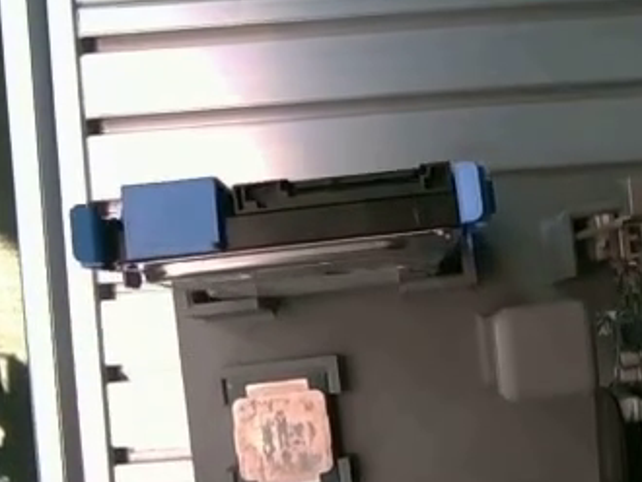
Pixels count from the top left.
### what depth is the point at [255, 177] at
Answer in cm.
About 38.2cm.

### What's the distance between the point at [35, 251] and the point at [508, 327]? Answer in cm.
About 25.8cm.

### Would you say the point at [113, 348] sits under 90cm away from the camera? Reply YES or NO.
YES.

